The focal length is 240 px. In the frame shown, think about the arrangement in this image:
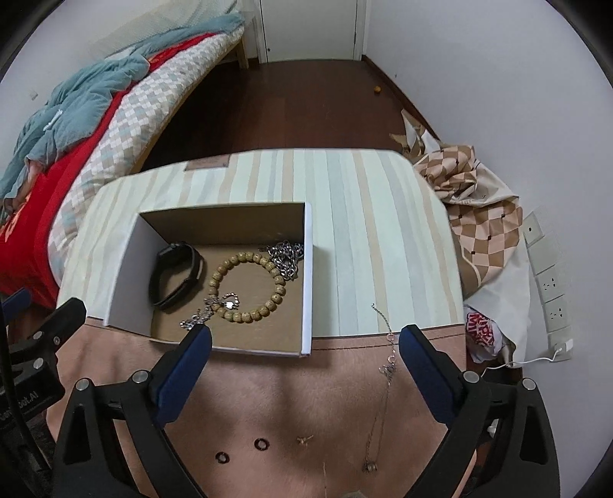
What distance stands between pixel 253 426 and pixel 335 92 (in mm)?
1623

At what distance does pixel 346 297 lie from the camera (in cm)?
22.7

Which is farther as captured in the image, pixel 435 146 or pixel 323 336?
pixel 435 146

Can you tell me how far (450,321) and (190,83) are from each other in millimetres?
1000

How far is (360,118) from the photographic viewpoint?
3.556ft

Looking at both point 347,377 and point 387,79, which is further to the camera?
point 387,79

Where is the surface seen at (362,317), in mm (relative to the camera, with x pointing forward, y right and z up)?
(219, 55, -55)

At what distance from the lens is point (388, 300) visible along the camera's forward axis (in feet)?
0.73

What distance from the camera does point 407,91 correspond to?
3.505ft

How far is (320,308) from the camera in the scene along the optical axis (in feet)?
0.73

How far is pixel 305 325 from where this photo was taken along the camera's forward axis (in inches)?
5.83

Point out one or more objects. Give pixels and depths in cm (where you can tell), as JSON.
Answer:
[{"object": "small earring", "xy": [305, 439], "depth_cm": 17.0}, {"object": "silver chain", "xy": [286, 255]}, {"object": "open cardboard box", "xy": [308, 268], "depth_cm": 16.4}, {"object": "thin chain necklace", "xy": [387, 368]}, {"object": "wooden bead bracelet", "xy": [247, 287]}, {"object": "black wristband", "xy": [176, 280], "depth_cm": 23.6}]

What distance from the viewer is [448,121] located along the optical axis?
0.79m

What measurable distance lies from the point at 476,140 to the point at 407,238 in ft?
2.62

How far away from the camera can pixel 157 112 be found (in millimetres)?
460

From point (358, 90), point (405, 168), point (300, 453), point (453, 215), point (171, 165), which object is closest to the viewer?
point (300, 453)

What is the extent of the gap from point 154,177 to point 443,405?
1.407 feet

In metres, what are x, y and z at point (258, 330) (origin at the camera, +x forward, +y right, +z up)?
(0.214, -0.044, -0.067)
